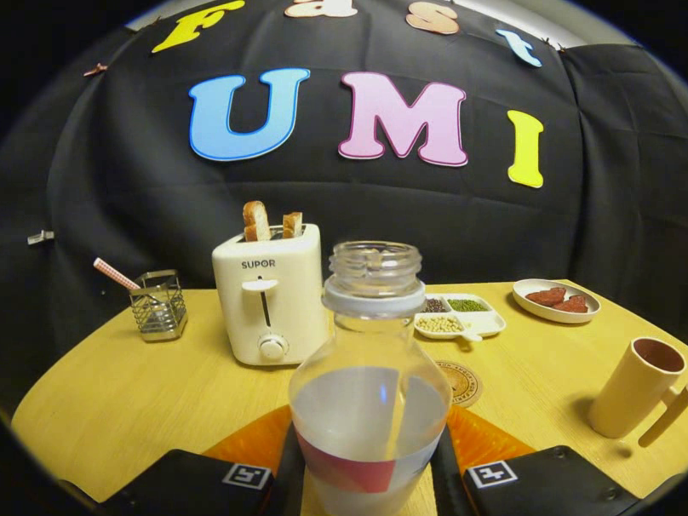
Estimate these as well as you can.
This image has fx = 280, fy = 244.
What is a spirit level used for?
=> A spirit level is used to check whether a surface is perfectly horizontal or vertical.
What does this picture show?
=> It shows a gripper holding a clear bottle in front of a table set with a toaster, dishes of food and a cup, with a black cloth backdrop behind.
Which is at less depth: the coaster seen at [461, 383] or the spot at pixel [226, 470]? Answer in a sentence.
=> It's the spot at pixel [226, 470].
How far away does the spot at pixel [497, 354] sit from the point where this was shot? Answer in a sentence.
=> It's about 12.7 inches away.
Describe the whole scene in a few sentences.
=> A gripper holds an open clear plastic bottle above a light wooden table. On the table are a cream toaster with bread in it, a metal mesh holder with a striped straw, a divided dish of small foods, a plate of reddish-brown food and a mug-like cup with a handle. Behind it all hangs a black cloth with colorful letters reading "Fast UMI".
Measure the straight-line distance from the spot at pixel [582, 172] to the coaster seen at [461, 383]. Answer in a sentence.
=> It's about 45.9 inches.
